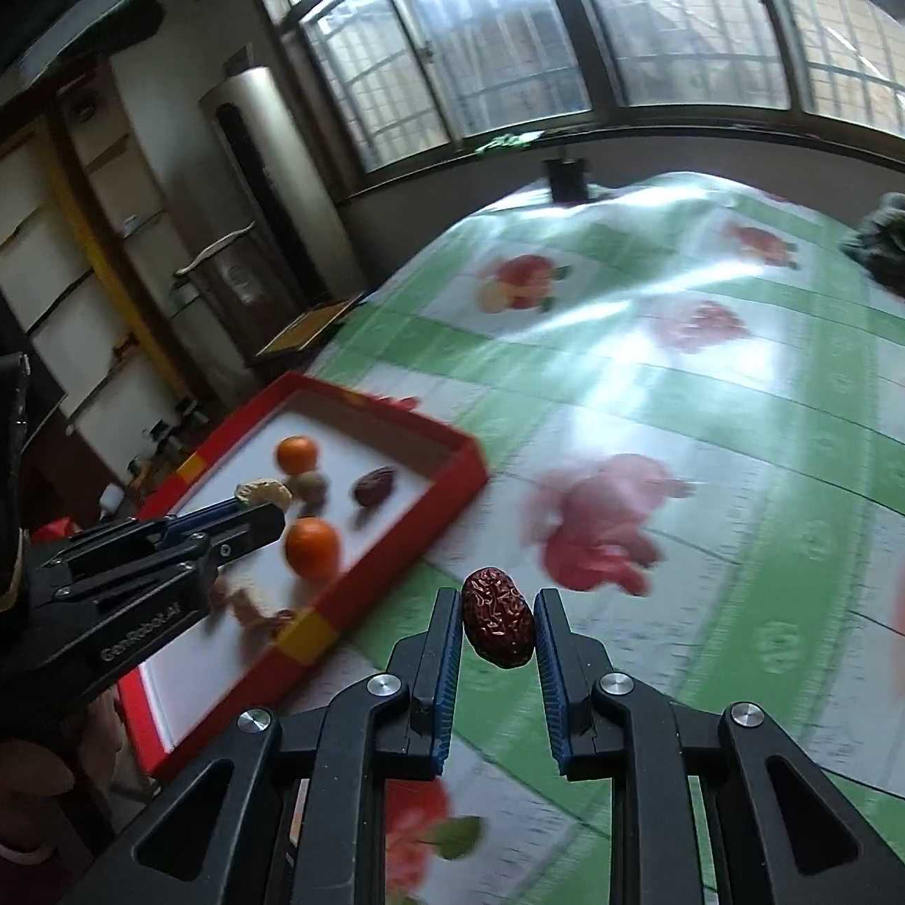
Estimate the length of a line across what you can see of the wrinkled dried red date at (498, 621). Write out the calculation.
Actual size ≈ 3.0 cm
Edge pixels: (486, 567), (509, 669)
Apparent size = √((509 - 486)² + (669 - 567)²) = 105 px
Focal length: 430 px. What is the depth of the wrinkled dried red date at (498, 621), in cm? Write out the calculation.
Distance = focal length × actual size / apparent size = 430 × 3.0 / 105 = 12.3 cm
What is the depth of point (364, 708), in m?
0.071
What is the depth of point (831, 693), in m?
0.118
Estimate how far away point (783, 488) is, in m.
0.186
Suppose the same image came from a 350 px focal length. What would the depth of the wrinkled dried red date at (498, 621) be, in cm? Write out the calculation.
Distance = focal length × actual size / apparent size = 350 × 3.0 / 105 = 10.0 cm
